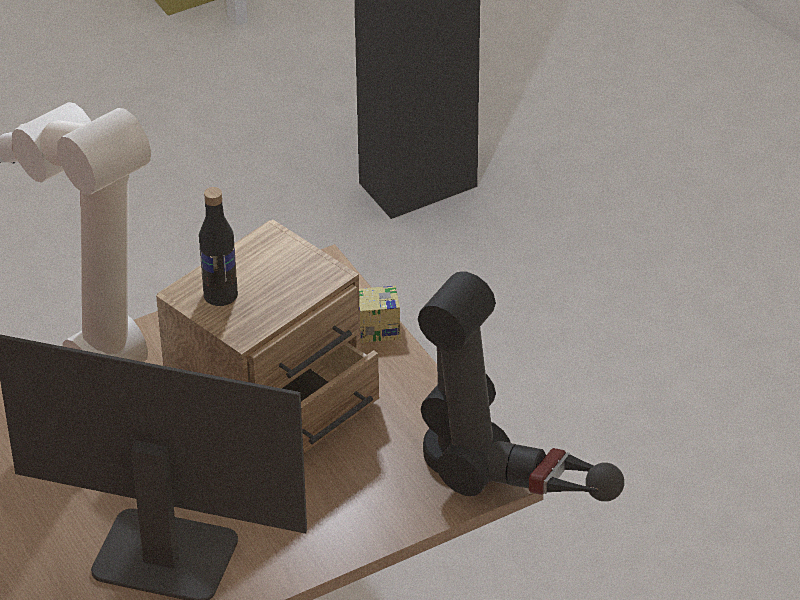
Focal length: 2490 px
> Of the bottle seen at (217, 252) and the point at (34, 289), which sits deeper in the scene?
The point at (34, 289).
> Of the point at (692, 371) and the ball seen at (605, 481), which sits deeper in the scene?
The point at (692, 371).
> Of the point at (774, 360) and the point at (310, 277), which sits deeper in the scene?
The point at (774, 360).
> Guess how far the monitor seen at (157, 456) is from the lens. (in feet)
Roughly 13.2 feet.
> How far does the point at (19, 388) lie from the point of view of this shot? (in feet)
Roughly 13.3 feet.
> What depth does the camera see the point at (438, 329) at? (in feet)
Roughly 13.7 feet.
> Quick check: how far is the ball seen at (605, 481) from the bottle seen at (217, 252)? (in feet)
Roughly 2.5 feet.
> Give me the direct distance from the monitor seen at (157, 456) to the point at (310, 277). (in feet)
Roughly 1.7 feet.
